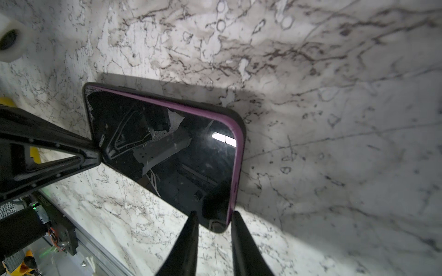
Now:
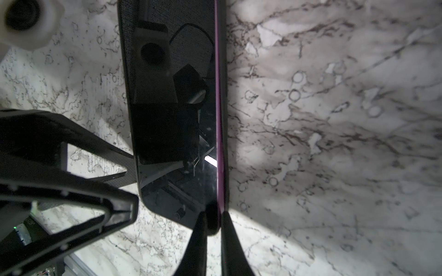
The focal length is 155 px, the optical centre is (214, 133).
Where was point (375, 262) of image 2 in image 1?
[310, 179]
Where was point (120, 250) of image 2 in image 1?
[114, 216]
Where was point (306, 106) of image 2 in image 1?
[232, 33]
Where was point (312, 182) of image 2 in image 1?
[248, 109]
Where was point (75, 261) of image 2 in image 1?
[86, 236]
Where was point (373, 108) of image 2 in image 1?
[285, 19]
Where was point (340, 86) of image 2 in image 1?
[255, 5]
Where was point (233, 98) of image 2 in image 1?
[175, 43]
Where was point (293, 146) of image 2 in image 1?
[227, 77]
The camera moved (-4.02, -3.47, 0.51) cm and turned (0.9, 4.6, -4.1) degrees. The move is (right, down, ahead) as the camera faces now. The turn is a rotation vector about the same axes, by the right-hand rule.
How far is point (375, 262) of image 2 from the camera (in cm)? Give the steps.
In image 1: (310, 179)
Lens distortion: small, but non-square pixels can throw off triangulation
Depth by eye ≈ 7.9 cm
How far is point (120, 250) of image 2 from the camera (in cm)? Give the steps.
In image 1: (114, 216)
Lens distortion: small, but non-square pixels can throw off triangulation
Depth by eye ≈ 17.6 cm
